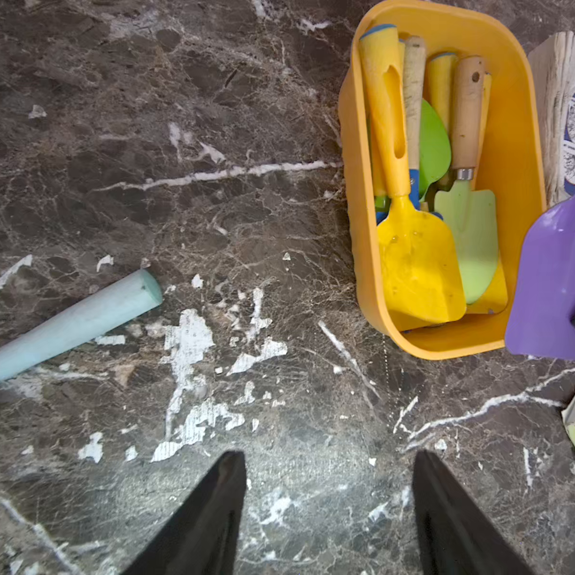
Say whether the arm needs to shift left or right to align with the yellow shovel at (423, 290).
right
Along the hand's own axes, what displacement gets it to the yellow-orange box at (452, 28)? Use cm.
right 9.9, up 14.3, forward 25.2
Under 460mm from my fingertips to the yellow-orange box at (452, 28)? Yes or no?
yes
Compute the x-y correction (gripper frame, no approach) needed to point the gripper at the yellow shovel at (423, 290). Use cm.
right 7.8, down 3.4
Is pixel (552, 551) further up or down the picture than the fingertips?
down
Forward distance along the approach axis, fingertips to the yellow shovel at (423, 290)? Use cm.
17.2
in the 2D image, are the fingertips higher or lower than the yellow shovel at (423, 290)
lower
